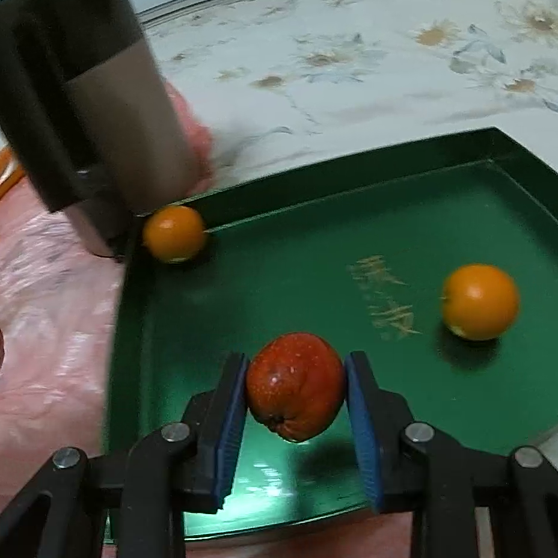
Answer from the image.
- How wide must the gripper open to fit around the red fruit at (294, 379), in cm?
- It's about 3.0 centimeters across.
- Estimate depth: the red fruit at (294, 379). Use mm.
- The red fruit at (294, 379) sits about 101 millimeters away.
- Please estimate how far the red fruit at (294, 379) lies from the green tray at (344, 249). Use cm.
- It's about 14.3 centimeters.
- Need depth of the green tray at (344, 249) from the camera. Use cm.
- I'd say 23.4 centimeters.
